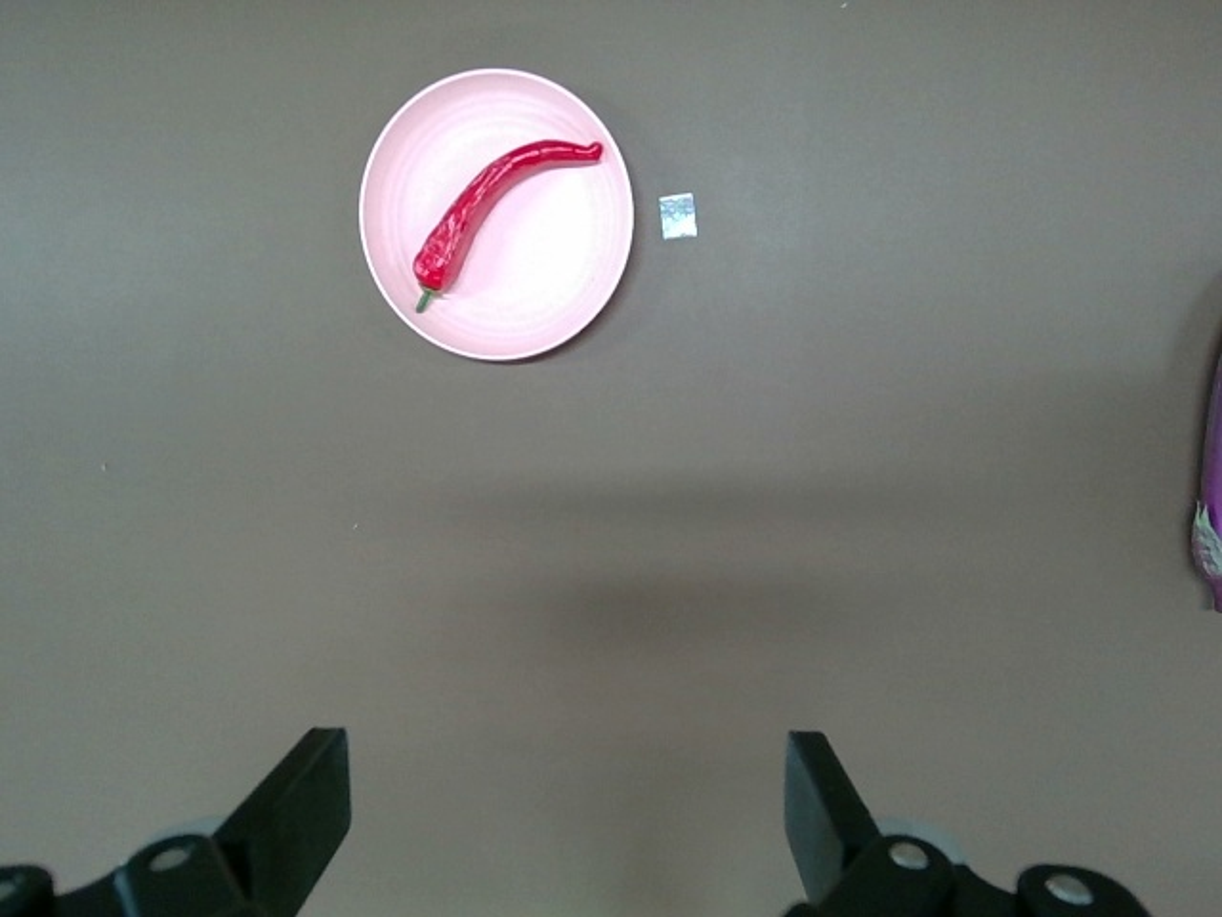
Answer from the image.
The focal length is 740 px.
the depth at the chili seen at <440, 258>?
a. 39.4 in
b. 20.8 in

b

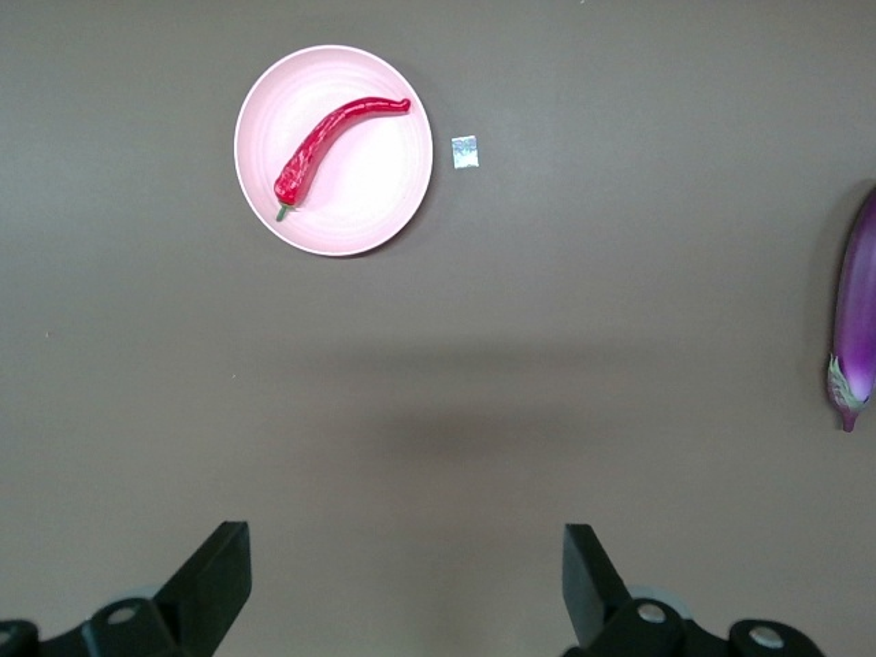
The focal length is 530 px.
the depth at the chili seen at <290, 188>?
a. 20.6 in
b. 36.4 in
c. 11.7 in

a

